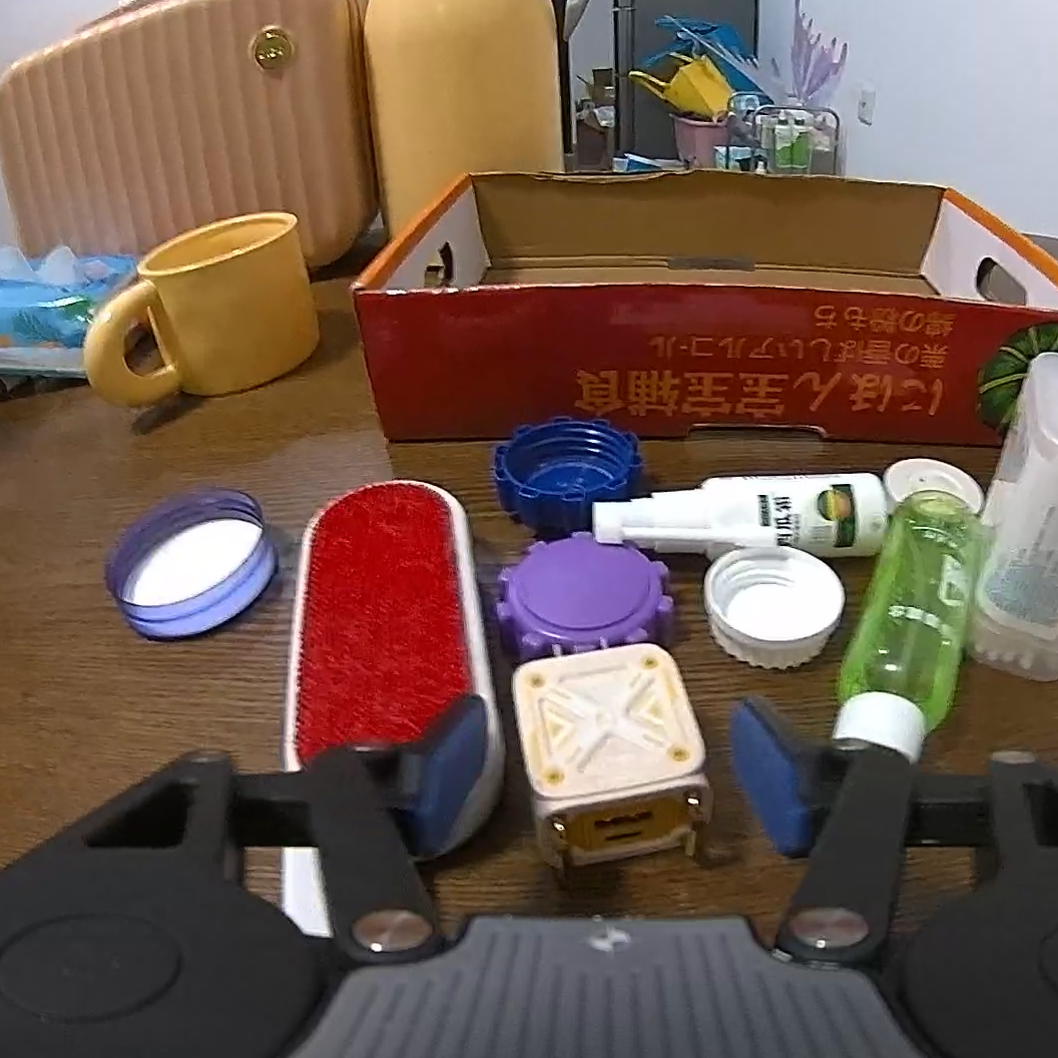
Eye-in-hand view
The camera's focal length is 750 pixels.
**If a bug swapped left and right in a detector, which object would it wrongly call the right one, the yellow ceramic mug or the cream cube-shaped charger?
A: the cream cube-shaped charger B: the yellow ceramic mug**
B

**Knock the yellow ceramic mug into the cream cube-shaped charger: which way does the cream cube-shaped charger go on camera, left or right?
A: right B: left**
A

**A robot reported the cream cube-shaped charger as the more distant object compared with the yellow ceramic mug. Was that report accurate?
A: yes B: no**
B

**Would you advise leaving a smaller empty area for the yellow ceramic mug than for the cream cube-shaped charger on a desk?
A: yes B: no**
B

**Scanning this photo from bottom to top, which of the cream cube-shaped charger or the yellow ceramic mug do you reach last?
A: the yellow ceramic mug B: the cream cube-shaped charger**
A

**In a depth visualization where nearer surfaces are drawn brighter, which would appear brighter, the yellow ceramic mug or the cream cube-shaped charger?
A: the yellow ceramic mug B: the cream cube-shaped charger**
B

